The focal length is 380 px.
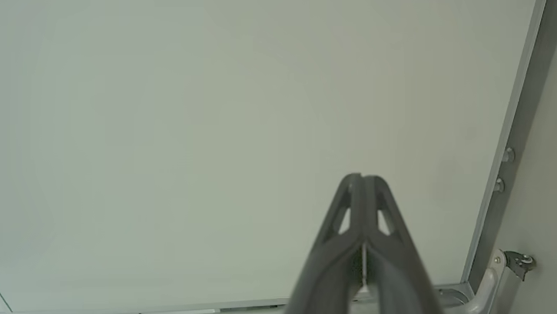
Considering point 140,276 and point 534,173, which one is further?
point 140,276

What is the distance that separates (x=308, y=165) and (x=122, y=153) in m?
0.36

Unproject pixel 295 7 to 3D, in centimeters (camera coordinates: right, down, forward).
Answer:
(2.8, -24.8, 63.3)

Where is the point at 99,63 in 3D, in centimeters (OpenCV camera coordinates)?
(-29.5, -15.7, 69.4)

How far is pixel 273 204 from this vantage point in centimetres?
84.2

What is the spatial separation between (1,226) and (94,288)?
0.24 metres

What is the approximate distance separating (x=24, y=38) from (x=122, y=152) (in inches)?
9.46

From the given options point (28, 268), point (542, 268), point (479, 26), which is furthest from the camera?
point (28, 268)

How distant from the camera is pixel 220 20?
2.135ft

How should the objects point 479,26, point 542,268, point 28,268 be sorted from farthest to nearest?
point 28,268 → point 542,268 → point 479,26

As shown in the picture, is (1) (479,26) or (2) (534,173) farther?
(2) (534,173)

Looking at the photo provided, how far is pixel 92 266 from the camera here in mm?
959

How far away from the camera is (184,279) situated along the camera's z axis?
0.97 m

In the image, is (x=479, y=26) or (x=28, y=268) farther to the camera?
(x=28, y=268)

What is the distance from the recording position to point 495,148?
74.6 cm

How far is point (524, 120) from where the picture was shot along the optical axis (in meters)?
0.76

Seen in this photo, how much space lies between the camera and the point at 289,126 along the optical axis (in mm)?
744

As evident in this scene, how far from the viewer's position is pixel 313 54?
2.204 feet

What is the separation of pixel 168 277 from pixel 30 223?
0.31 metres

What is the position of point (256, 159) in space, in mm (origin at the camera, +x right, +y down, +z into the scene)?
(-42, 6, 786)

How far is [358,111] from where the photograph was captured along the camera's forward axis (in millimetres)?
722

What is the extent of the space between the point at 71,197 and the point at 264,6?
555 millimetres

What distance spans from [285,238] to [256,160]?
0.22 m
